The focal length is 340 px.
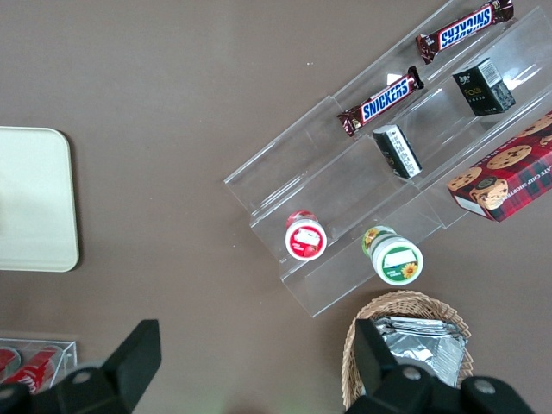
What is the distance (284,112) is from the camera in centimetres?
56.5

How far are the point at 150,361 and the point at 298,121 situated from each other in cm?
48.3

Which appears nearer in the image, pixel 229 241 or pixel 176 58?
pixel 176 58

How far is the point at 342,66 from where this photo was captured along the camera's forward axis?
0.552 metres

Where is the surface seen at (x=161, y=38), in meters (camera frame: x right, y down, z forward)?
(-0.187, -0.260, 0.539)

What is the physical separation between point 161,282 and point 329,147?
0.385m

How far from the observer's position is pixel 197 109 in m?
0.562

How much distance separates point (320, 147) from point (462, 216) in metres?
0.256

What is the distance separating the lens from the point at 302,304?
55.9 cm

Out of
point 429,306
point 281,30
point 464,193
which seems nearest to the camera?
point 464,193

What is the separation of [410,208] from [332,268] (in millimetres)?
153

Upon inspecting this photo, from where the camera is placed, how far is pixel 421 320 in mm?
578

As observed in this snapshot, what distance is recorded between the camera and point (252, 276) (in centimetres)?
62.2

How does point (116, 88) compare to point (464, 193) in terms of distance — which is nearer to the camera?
point (464, 193)

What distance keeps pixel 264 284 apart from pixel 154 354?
1.637 ft

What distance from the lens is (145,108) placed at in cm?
56.1

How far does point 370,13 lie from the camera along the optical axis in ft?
1.760

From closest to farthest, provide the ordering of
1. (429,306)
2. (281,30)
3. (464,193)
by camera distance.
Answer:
(464,193) < (281,30) < (429,306)

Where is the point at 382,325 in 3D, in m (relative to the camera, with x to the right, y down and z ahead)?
(0.176, 0.211, 0.596)

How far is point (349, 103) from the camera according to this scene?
55.8 cm

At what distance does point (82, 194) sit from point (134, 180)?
9.3 cm

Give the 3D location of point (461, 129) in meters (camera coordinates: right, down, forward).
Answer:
(0.298, -0.124, 0.569)

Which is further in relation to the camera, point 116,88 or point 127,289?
point 127,289
